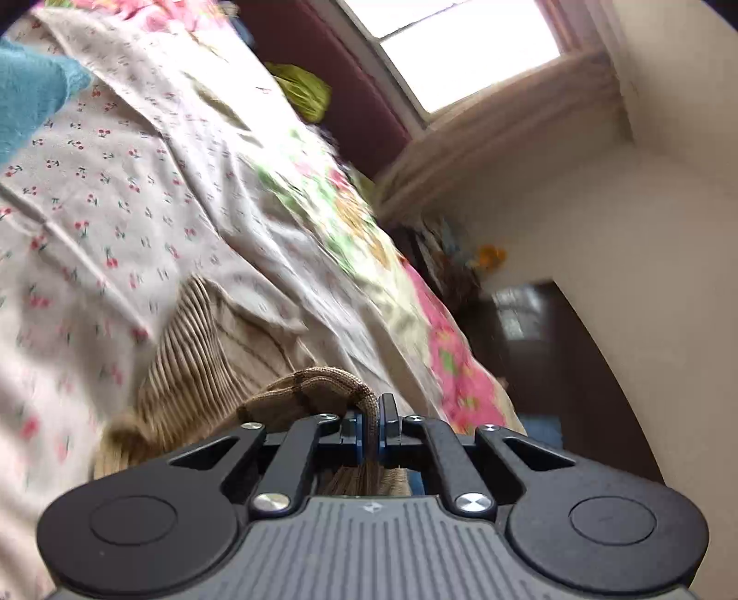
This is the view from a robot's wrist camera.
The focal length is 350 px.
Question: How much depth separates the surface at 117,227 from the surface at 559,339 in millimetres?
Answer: Close to 1161mm.

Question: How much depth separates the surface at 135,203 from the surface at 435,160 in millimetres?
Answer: Close to 1661mm.

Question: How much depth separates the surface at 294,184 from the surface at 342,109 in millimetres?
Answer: Close to 1130mm.

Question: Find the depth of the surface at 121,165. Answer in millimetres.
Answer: It's about 235mm away.

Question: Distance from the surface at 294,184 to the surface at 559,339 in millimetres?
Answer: Roughly 1299mm.

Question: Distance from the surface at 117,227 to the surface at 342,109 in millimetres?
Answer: 1934mm or so.

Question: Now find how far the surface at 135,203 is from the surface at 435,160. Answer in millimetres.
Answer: Around 1971mm.

